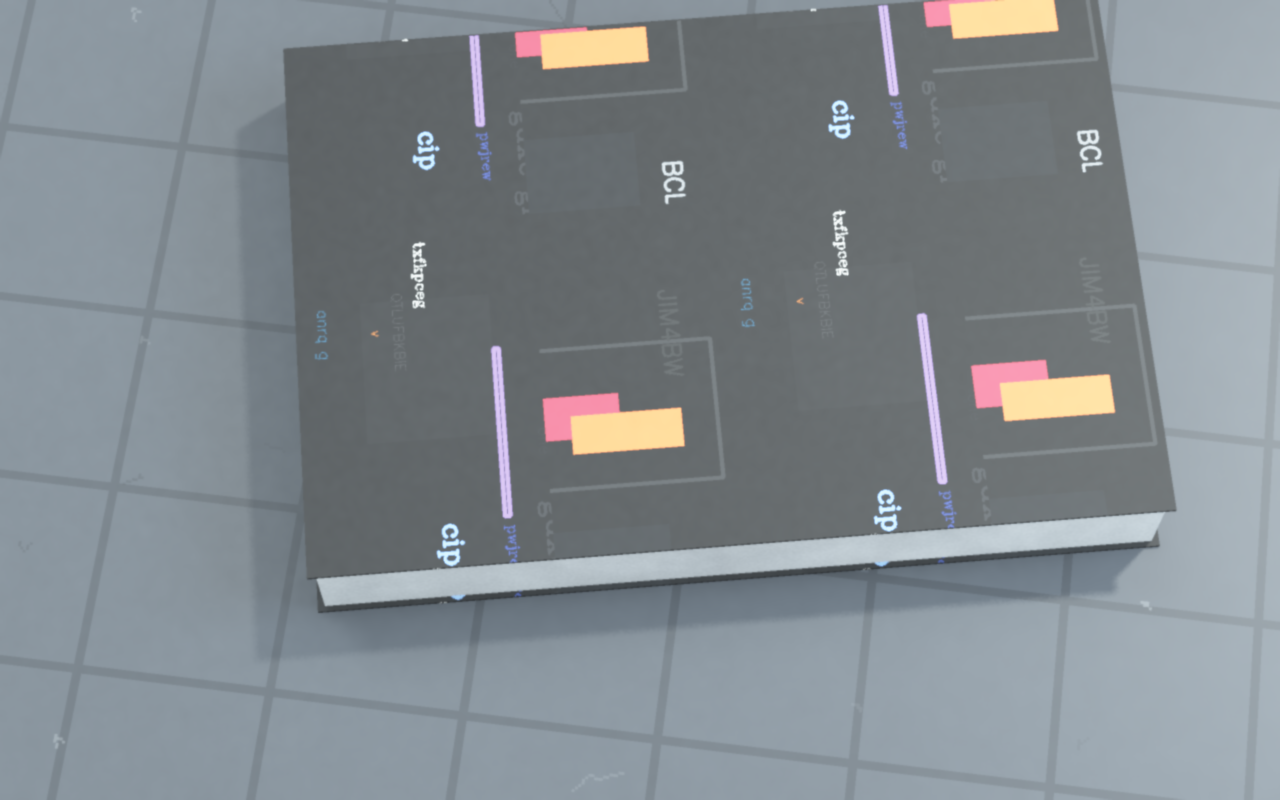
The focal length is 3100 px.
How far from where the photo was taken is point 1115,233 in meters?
0.81

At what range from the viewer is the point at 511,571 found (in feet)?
2.60

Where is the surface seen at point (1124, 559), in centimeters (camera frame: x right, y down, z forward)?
(12.7, 4.2, 81.3)

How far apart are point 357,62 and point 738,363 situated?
0.13 m

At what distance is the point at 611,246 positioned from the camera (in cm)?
81.4

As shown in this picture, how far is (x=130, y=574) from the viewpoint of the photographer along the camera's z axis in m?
0.81

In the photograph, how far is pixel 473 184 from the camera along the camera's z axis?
2.694 ft

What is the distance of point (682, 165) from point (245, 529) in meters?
0.15

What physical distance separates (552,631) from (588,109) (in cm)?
14.0

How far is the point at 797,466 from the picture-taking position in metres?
0.79

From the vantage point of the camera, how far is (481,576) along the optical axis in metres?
0.80

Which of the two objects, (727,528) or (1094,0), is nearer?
(727,528)

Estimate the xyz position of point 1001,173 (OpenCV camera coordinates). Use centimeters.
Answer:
(9.6, -6.0, 82.2)

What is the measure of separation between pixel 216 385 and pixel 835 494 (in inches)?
6.74

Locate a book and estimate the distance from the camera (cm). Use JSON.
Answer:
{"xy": [716, 302], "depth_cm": 80.8}

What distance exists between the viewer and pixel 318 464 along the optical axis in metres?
0.79
